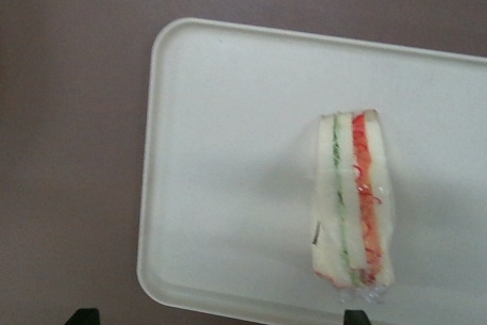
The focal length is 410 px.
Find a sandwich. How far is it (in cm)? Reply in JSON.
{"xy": [351, 200], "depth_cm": 31.7}
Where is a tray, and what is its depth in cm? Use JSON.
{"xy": [232, 156], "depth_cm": 37.1}
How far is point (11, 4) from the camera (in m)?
0.360
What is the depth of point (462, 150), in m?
0.345
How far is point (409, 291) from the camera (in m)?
0.380
